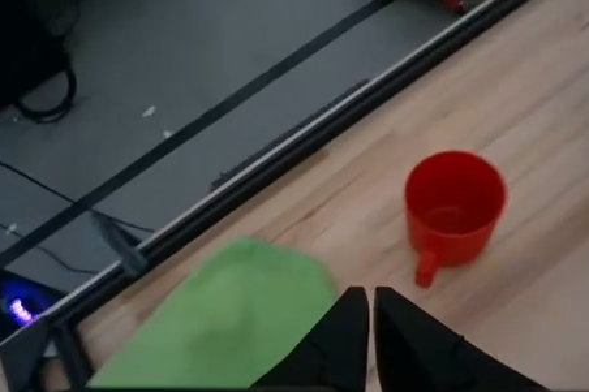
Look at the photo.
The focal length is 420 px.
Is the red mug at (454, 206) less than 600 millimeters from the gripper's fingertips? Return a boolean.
true

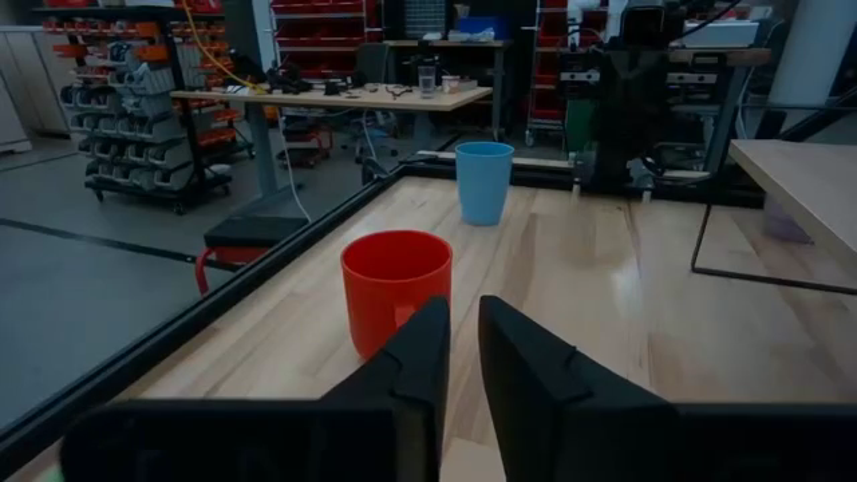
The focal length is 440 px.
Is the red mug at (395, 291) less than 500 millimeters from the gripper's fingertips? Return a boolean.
true

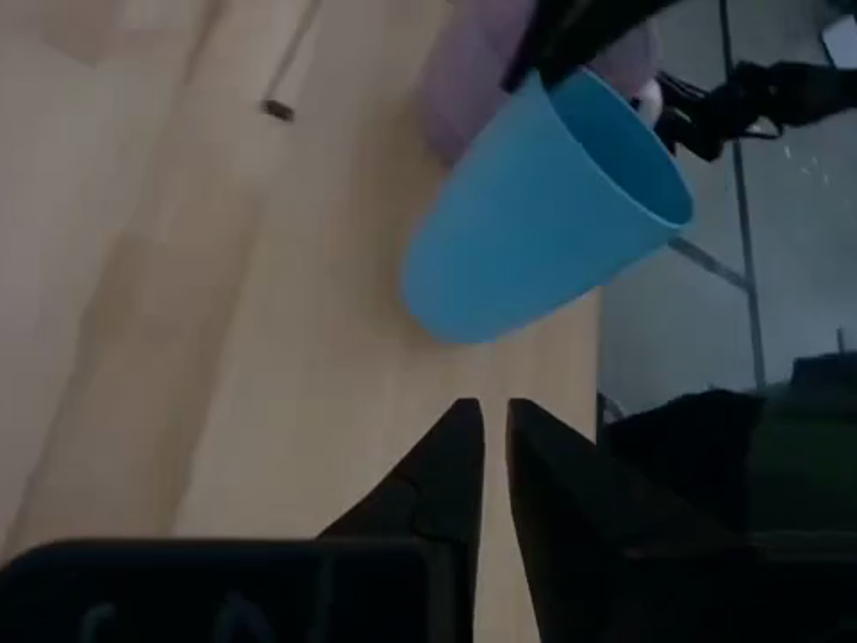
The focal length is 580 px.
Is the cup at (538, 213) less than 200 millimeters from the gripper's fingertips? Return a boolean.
true

